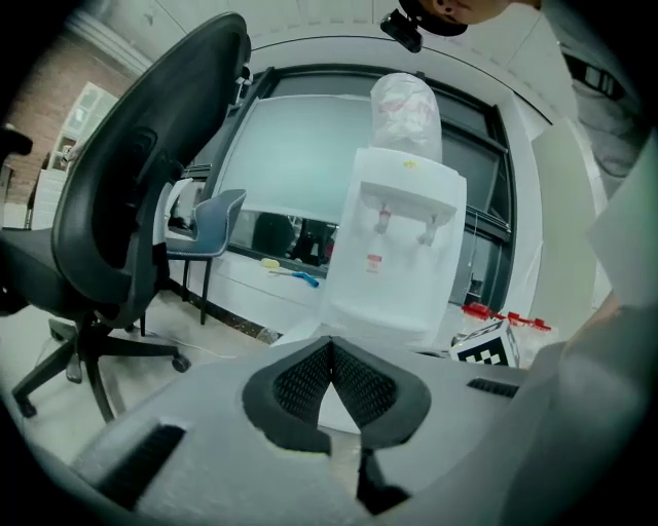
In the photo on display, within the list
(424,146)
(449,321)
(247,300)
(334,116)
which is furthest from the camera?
(334,116)

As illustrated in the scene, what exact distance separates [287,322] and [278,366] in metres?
0.765

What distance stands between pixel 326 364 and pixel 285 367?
0.039 meters

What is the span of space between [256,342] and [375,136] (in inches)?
43.06

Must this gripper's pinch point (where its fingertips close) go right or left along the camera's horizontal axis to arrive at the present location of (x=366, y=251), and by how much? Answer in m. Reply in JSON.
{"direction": "right", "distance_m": 0.085}

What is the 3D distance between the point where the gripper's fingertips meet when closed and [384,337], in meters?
0.286

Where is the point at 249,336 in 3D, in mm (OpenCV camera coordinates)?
(-461, 444, 794)

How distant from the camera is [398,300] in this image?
0.358 metres

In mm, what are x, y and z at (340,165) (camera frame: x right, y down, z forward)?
(92, -717, 1067)

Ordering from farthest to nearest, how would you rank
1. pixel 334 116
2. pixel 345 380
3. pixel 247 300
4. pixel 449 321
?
1. pixel 334 116
2. pixel 247 300
3. pixel 449 321
4. pixel 345 380

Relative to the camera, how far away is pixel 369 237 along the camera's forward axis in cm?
37.2

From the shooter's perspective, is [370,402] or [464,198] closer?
[370,402]

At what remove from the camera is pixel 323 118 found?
3.517 ft

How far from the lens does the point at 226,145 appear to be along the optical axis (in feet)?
3.759

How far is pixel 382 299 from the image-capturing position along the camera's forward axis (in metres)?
0.365

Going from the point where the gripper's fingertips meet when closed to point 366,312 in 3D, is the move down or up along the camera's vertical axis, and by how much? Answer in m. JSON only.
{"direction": "down", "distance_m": 0.074}

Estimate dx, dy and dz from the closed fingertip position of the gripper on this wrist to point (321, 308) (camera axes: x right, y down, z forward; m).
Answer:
(-0.026, 0.063, 0.253)

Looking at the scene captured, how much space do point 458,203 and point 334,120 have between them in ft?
4.350

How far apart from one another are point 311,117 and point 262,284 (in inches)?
56.92

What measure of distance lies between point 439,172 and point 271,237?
1.206 metres

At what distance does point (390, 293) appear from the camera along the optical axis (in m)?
0.362

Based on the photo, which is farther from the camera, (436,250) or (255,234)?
(255,234)

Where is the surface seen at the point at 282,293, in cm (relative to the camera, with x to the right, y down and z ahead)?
(-23.6, 16.7, 76.2)

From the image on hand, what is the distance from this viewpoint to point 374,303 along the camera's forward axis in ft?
1.209

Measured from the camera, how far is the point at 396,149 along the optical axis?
391 millimetres

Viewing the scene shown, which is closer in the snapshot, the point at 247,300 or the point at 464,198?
the point at 464,198

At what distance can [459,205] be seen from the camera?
305 millimetres
